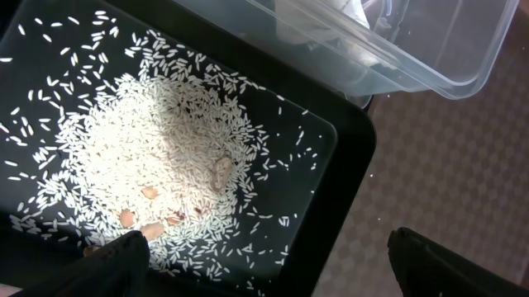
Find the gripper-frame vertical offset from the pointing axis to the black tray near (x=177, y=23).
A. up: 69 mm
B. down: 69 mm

A. up: 69 mm

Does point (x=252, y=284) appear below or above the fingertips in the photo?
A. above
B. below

B. below

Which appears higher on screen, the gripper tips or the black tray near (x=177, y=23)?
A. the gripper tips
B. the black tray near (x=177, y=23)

B. the black tray near (x=177, y=23)

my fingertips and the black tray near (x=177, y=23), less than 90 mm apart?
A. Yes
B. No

B. No

